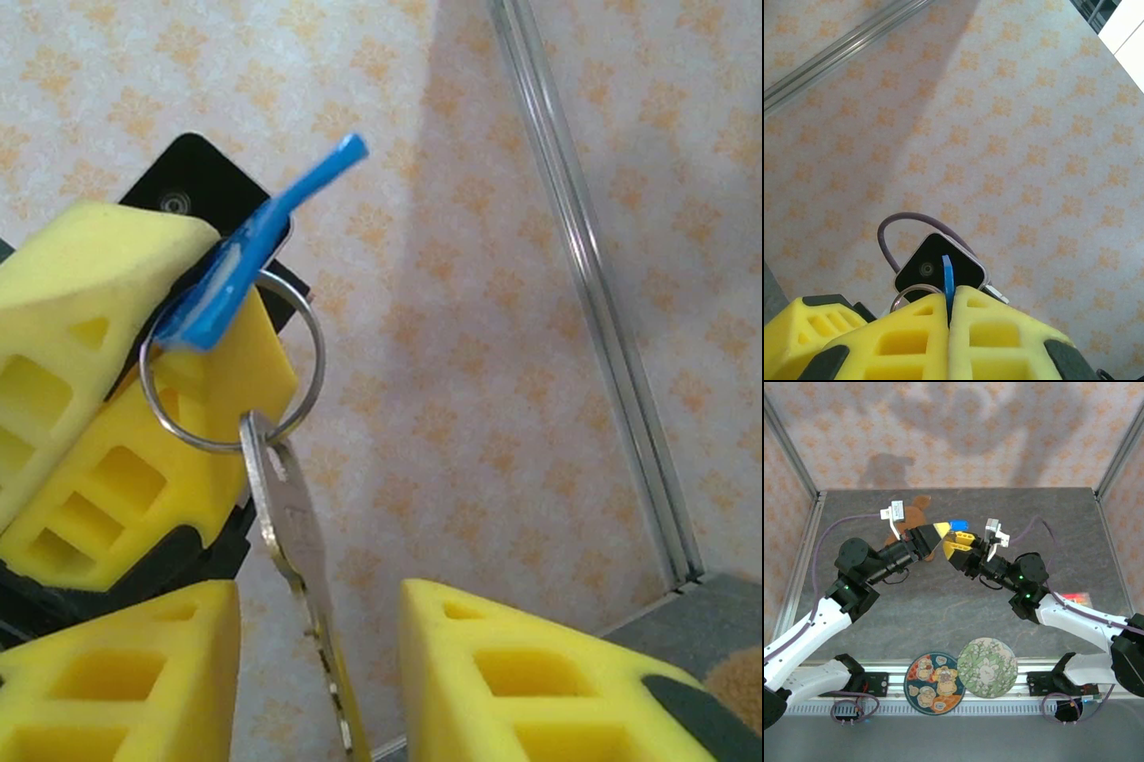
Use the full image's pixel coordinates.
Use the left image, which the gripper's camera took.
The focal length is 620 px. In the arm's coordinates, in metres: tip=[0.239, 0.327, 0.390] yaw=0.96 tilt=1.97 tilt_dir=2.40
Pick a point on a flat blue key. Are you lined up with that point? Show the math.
Flat blue key: at (240, 262)
Going straight down, the gripper lands at: (319, 609)
Error right in the picture ≈ 0.006 m (as if seen from straight overhead; perspective puts the point's pixel left of the landing spot)
Error up in the picture ≈ -0.021 m (as if seen from straight overhead; perspective puts the point's pixel above the landing spot)
Picture right, in the arm's axes = (cos(yaw), sin(yaw)) = (cos(0.96), sin(0.96)) = (0.574, 0.819)
Picture up, in the arm's axes = (-sin(yaw), cos(yaw)) = (-0.819, 0.574)
Move = error right · picture right + error up · picture up = 0.006 · (0.574, 0.819) + (-0.021) · (-0.819, 0.574) = (0.021, -0.007) m
Goal = tip + move = (0.239, 0.327) + (0.021, -0.007) = (0.260, 0.320) m
Distance to move = √(0.021² + (-0.007)²) = 0.022 m
Lined up (within 0.02 m)? 0.022 ≥ 0.02, so no
